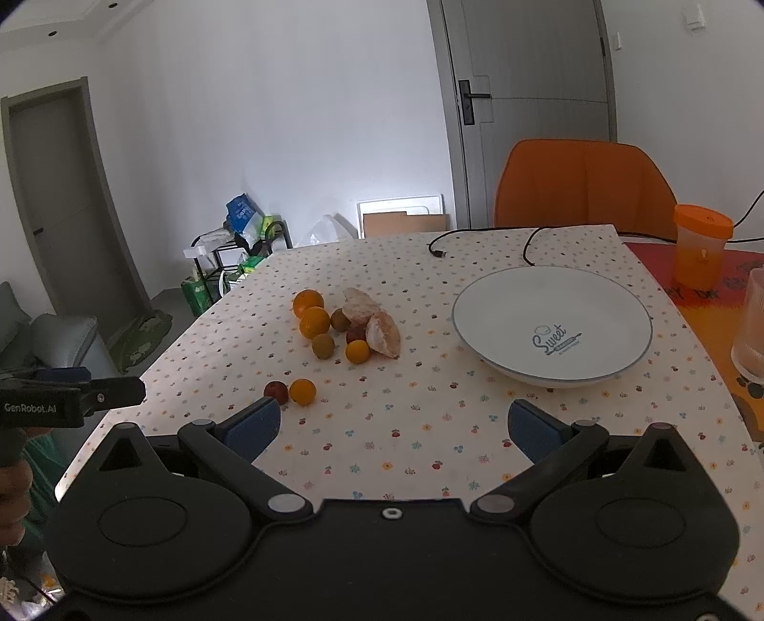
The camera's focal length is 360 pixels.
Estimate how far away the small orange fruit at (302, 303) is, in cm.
47.6
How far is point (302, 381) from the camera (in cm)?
32.8
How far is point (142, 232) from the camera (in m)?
2.271
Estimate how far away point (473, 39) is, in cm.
130.7
